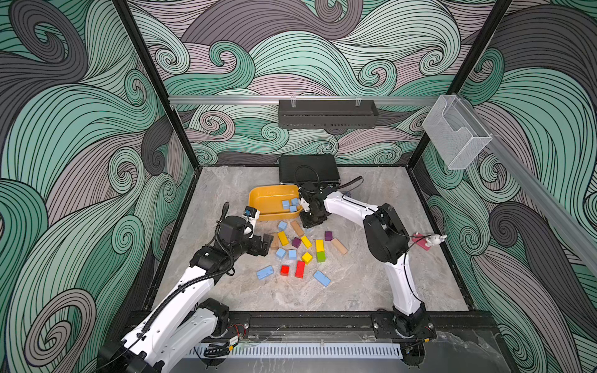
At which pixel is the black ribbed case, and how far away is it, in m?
(310, 171), 0.949 m
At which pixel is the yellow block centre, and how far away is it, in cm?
(305, 239), 95.0 cm
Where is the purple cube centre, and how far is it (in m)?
(296, 243), 0.929 m
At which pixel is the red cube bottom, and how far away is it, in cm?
(284, 269), 84.7 cm
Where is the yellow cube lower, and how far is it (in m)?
(307, 258), 0.884 m
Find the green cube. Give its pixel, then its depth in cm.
(321, 256), 90.3 cm
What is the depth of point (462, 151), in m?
0.78
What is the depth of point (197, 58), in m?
0.85
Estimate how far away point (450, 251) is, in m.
0.97
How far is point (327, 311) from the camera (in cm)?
78.8
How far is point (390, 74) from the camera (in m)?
0.91
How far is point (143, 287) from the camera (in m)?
0.85
